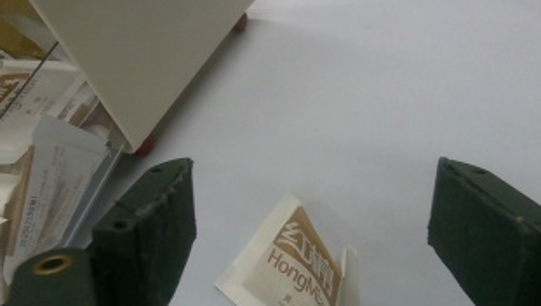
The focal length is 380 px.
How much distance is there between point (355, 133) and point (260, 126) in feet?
0.173

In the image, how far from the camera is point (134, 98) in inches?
7.22

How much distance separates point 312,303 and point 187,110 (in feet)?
0.469

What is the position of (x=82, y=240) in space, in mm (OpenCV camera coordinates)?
(-91, 42, 183)

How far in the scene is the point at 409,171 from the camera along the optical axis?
17.6cm

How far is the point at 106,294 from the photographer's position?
2.72 inches

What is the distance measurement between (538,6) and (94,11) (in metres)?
0.260

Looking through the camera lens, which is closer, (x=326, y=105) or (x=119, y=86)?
(x=119, y=86)

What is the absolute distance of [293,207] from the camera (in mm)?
154

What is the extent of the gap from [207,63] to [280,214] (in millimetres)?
144

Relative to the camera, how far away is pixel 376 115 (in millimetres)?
202

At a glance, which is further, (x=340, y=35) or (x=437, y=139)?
(x=340, y=35)

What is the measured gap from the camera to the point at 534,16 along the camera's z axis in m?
0.232

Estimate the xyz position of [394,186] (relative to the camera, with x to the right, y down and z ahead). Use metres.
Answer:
(0.057, 0.016, 0.172)

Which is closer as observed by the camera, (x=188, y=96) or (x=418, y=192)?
(x=418, y=192)

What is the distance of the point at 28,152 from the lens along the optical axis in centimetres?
14.5

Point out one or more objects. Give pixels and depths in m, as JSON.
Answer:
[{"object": "flat packet", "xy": [301, 282], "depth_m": 0.138}]

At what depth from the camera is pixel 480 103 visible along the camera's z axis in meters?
0.195
